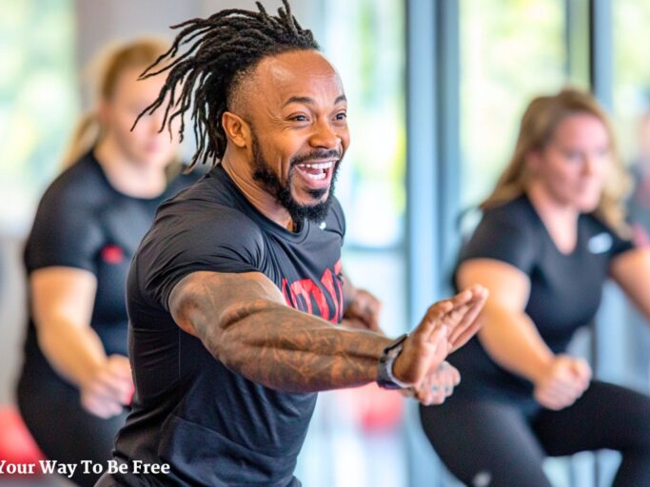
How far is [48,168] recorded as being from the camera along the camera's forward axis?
30.2ft

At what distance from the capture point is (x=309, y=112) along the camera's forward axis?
340 centimetres

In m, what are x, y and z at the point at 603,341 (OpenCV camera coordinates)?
(0.95, 0.34, 7.44)

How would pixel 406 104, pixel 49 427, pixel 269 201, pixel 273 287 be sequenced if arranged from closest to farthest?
1. pixel 273 287
2. pixel 269 201
3. pixel 49 427
4. pixel 406 104

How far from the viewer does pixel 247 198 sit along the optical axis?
3.48 metres

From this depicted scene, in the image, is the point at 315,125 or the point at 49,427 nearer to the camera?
the point at 315,125

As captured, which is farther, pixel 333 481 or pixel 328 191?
pixel 333 481

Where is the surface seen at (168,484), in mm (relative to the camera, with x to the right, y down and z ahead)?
(-240, 371, 3358)

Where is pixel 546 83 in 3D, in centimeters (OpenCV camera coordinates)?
(81, -58, 796)

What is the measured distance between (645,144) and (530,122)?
5.70 ft

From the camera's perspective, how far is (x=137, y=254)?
129 inches

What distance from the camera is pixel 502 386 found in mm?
5253

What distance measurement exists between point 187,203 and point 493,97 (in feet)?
16.9

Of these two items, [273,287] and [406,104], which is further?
[406,104]

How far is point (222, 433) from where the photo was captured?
11.0 feet

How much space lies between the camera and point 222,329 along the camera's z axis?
283cm

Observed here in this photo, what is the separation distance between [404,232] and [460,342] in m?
5.54

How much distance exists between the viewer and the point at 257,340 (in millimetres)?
2758

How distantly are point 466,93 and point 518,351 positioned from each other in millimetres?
3548

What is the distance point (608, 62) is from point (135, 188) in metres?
2.32

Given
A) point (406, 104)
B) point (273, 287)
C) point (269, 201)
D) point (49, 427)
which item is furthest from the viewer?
point (406, 104)

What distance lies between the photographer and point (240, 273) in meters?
2.95

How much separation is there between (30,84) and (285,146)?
5851 mm
